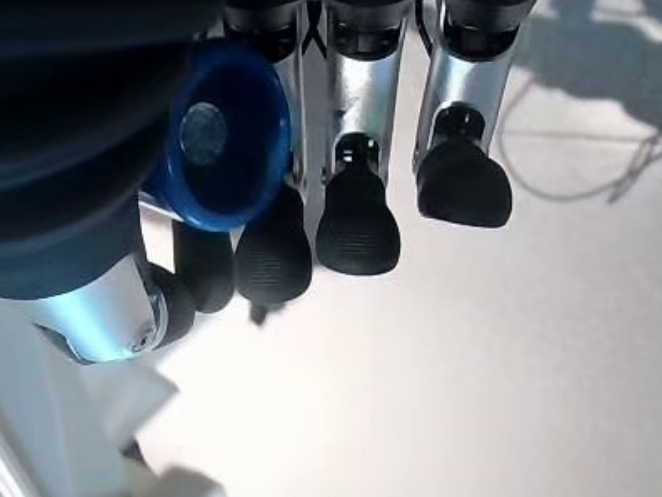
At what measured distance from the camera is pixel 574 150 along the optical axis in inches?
21.49

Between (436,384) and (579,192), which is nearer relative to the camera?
(579,192)

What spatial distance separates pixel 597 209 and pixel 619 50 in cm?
14.8

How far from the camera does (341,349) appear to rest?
79.0 cm

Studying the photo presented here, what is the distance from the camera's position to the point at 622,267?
1.878ft

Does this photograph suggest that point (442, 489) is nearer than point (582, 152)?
No

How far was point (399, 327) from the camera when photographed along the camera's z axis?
0.723 metres

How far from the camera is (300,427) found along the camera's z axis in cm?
91.5

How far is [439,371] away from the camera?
0.727 metres

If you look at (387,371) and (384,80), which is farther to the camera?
(387,371)

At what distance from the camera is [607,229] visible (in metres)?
0.563

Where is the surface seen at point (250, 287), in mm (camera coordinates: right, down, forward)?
(-19, 9, 123)

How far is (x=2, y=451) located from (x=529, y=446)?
673 millimetres

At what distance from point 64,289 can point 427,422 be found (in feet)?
2.514

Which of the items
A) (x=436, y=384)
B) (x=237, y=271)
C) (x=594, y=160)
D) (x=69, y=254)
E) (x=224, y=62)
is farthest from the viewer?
(x=436, y=384)

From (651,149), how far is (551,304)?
0.189 meters

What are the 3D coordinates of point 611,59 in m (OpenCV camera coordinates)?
(0.247, -0.166, 0.505)

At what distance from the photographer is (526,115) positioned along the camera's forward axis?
1.808ft

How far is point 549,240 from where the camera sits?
591 millimetres

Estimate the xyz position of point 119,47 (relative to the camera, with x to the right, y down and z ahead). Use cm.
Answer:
(-2.2, -2.0, 5.4)

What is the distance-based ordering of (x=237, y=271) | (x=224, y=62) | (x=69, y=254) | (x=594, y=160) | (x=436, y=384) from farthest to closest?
(x=436, y=384)
(x=594, y=160)
(x=237, y=271)
(x=224, y=62)
(x=69, y=254)

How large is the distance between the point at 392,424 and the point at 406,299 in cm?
23.3

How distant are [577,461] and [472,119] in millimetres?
690
